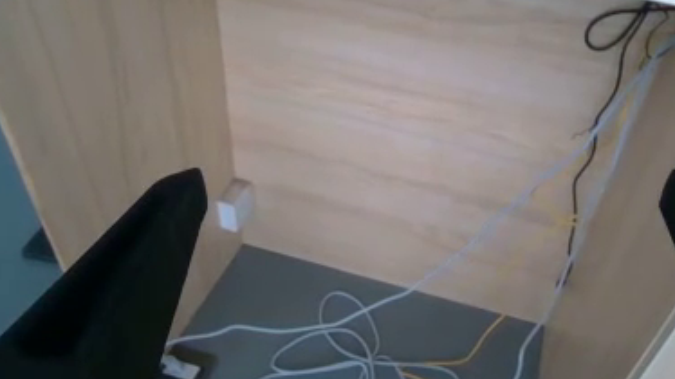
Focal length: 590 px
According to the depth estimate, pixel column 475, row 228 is 44.7 inches from the camera.
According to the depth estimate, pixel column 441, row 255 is 47.9 inches from the camera.
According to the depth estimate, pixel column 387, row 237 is 48.4 inches from the camera.
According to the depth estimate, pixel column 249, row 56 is 41.3 inches from the camera.
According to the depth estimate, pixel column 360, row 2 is 36.2 inches from the camera.
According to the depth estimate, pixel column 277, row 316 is 49.8 inches from the camera.
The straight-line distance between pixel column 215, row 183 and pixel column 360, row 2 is 18.1 inches.
